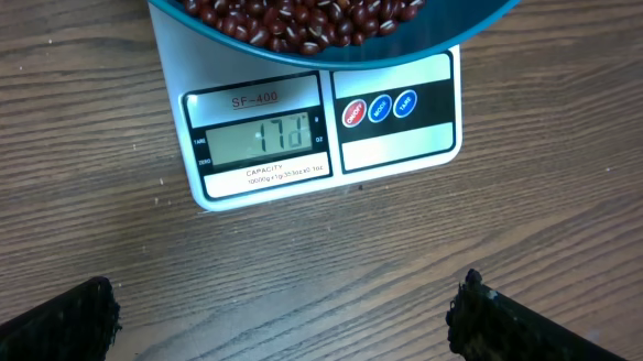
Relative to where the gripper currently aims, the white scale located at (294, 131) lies 0.00 m right and 0.01 m up.
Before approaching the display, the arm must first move 0.01 m left and 0.01 m up.
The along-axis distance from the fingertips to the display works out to 0.10 m.
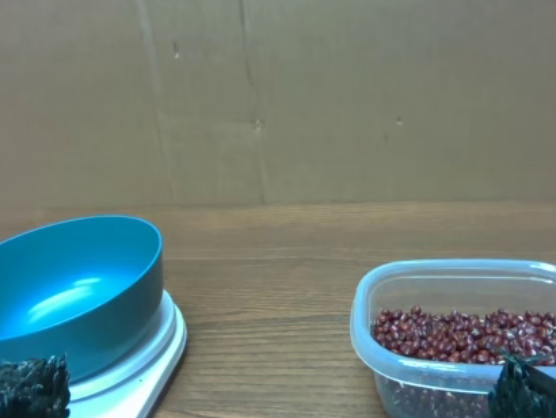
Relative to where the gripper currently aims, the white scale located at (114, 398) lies 0.12 m left and 0.17 m down.
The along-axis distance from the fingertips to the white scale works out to 0.16 m.
